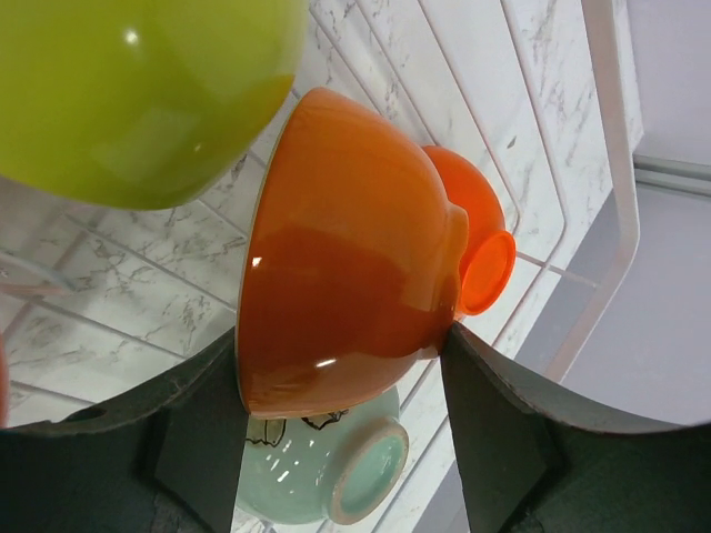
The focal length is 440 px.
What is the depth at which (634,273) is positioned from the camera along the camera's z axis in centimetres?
51.5

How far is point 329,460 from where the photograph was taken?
0.627 feet

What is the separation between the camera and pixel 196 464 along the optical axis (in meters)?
0.088

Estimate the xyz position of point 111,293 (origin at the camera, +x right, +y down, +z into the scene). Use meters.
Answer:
(-0.103, 0.011, 0.184)

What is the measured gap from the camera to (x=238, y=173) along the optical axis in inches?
7.95

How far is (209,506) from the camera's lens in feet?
0.315

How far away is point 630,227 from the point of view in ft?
0.779

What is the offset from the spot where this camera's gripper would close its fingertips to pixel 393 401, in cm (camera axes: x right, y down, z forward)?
(2.3, 4.8, 7.4)

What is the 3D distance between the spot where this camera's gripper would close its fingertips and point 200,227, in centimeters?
9.3

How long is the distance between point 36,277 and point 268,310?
0.117 metres

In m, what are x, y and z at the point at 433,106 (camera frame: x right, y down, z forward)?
(0.050, -0.100, 0.269)

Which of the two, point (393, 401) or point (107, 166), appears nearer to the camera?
point (107, 166)

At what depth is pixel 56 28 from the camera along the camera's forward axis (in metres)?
0.062

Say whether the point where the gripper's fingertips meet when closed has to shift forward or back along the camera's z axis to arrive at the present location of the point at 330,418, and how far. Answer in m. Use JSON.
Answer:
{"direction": "forward", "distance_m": 0.046}

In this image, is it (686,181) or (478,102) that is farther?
(686,181)

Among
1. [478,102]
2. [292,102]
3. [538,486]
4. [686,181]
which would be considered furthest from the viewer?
[686,181]

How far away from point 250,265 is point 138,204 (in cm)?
2.7

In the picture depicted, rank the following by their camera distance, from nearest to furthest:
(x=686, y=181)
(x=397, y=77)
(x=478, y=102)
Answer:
1. (x=397, y=77)
2. (x=478, y=102)
3. (x=686, y=181)

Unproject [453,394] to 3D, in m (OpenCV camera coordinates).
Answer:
(0.029, 0.037, 0.125)

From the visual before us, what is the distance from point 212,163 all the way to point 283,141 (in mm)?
21

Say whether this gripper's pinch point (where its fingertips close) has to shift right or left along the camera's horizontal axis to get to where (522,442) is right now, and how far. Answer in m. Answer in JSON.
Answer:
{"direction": "right", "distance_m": 0.031}

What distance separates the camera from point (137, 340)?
0.650ft

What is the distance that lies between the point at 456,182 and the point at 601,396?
396 millimetres

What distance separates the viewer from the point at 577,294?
543 millimetres

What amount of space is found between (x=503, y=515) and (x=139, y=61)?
0.344 feet

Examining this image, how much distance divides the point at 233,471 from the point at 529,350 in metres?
0.506

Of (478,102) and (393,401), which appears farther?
(478,102)
